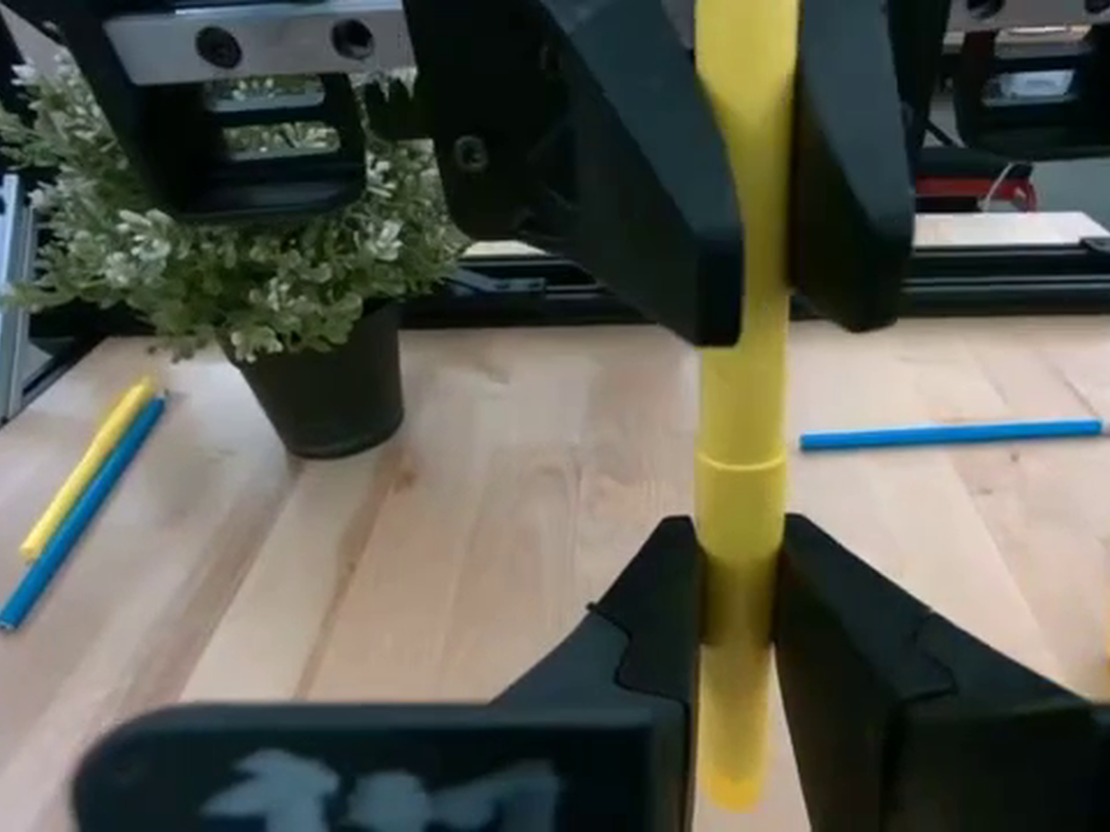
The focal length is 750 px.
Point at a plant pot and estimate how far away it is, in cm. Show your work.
Location: (329, 396)
Edge pixels: (266, 415), (399, 368)
Size in the image = sqrt((399 - 266)**2 + (415 - 368)**2) = 141 px
True size ~ 6.7 cm
Distance = focal length * true size / size in the image = 750 * 6.7 / 141 = 35.6 cm
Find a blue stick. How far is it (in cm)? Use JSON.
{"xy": [58, 551], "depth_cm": 32.9}
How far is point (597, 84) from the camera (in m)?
0.07
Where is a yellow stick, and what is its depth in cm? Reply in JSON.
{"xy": [139, 391], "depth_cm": 42.3}
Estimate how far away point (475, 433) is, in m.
0.40
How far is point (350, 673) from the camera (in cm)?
28.1
